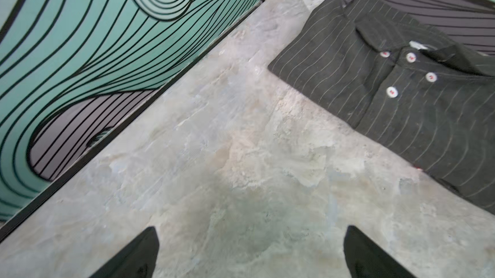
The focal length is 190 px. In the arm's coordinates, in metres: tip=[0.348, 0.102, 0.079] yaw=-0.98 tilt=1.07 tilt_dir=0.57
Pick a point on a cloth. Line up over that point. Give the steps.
Cloth: pixel (436, 103)
Where the gripper would land: (245, 246)
Gap right in the image ≈ 0.214 m
Gap up in the image ≈ 0.126 m
Image right, in the arm's axes = (cos(yaw), sin(yaw)) = (cos(-0.98), sin(-0.98)) = (0.557, -0.830)
Image up, in the arm's axes = (-sin(yaw), cos(yaw)) = (0.830, 0.557)
Move = gap right × image right + gap up × image up = 0.214 × (0.557, -0.830) + 0.126 × (0.830, 0.557) = (0.224, -0.107) m
Goal = tip + move = (0.348, 0.102) + (0.224, -0.107) = (0.572, -0.005) m
Length of the move = √(0.224² + (-0.107)²) = 0.248 m
Lined up before moving (within 0.02 m)? 0.248 ≥ 0.02, so no
